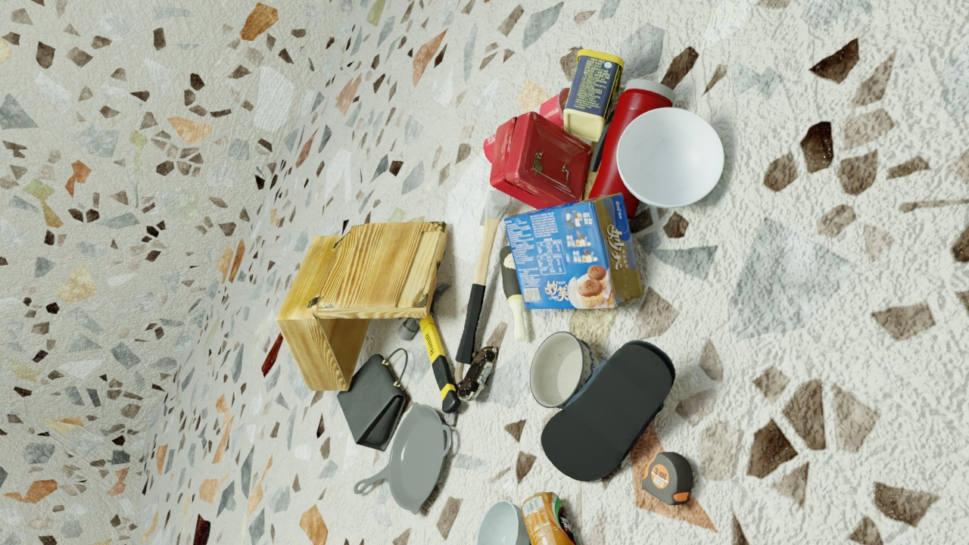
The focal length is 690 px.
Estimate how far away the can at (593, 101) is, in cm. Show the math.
Opposite edges: (603, 52), (581, 139)
Physical span parallel to the image plane ≈ 14.8 cm
Span in the image = √((603 − 581)² + (139 − 52)²) = 90 px
Distance from the camera = focal length × physical span ÷ span in the image = 690 × 14.8 ÷ 90 = 113.5 cm
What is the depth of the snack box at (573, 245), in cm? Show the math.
Opposite edges: (515, 272), (632, 246)
Physical span parallel to the image plane ≈ 18.3 cm
Span in the image = √((632 − 515)² + (272 − 246)²) = 120 px
Distance from the camera = focal length × physical span ÷ span in the image = 690 × 18.3 ÷ 120 = 105.2 cm
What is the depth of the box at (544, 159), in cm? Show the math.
Opposite edges: (494, 141), (584, 186)
Physical span parallel to the image plane ≈ 17.3 cm
Span in the image = √((584 − 494)² + (186 − 141)²) = 101 px
Distance from the camera = focal length × physical span ÷ span in the image = 690 × 17.3 ÷ 101 = 118.2 cm
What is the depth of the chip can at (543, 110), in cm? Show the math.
Opposite edges: (482, 147), (569, 91)
Physical span parallel to the image plane ≈ 19.6 cm
Span in the image = √((569 − 482)² + (147 − 91)²) = 103 px
Distance from the camera = focal length × physical span ÷ span in the image = 690 × 19.6 ÷ 103 = 131.3 cm
